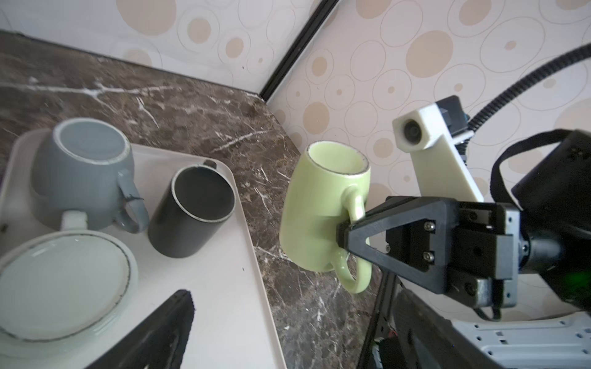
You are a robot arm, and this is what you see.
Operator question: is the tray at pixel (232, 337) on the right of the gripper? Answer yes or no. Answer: No.
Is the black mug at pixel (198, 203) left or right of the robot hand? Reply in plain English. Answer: Left!
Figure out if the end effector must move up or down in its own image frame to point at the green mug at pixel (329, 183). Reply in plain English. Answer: Looks like up.
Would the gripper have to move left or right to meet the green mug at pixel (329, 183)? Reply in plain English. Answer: The answer is right.
